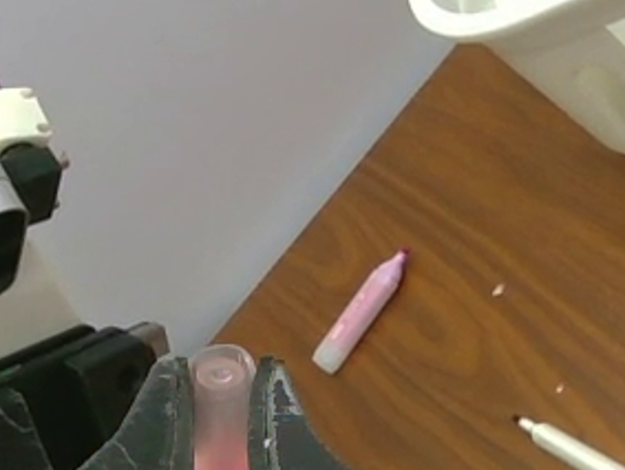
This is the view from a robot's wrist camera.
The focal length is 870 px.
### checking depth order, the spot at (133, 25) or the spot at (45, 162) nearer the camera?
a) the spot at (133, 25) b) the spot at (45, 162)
b

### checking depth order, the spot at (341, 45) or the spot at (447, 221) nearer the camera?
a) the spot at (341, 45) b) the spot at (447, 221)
b

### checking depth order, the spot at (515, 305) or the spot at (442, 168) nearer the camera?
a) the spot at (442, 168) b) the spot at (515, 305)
b

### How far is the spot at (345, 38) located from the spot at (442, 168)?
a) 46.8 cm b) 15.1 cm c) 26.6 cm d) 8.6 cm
b

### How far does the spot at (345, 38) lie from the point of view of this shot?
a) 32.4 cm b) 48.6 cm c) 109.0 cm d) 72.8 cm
d

